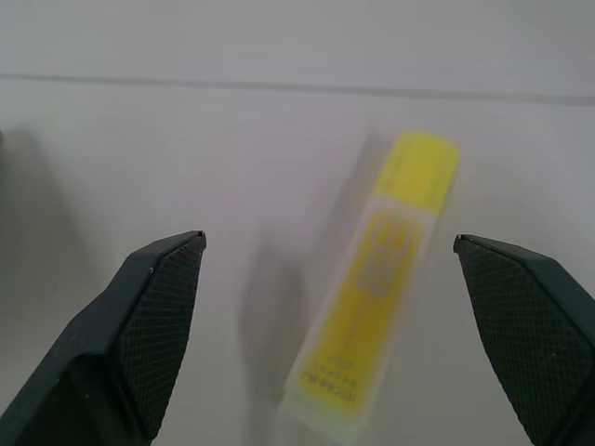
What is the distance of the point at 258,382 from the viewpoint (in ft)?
0.377

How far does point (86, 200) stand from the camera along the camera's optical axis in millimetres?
149

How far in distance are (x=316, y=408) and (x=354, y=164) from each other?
9.4 cm

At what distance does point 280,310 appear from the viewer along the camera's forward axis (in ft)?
0.409

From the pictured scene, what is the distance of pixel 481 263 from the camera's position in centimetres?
8.8

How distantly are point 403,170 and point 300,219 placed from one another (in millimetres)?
43

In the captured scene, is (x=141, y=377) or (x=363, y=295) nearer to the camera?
(x=141, y=377)

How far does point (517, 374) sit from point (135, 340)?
0.072 metres

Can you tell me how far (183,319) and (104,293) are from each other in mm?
21

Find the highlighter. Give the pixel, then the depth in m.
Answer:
[377, 278], 0.119 m

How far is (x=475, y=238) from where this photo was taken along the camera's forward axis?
3.76 inches

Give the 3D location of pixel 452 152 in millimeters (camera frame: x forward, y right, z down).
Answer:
(146, 64, -28)

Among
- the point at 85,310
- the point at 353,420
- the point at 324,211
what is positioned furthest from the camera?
the point at 324,211

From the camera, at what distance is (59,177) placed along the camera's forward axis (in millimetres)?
157

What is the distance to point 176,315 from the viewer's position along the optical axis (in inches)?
3.06

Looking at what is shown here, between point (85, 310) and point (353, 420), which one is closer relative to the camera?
point (85, 310)

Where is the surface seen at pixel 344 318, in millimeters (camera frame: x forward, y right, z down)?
(114, 16, 30)

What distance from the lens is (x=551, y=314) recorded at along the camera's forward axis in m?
0.064
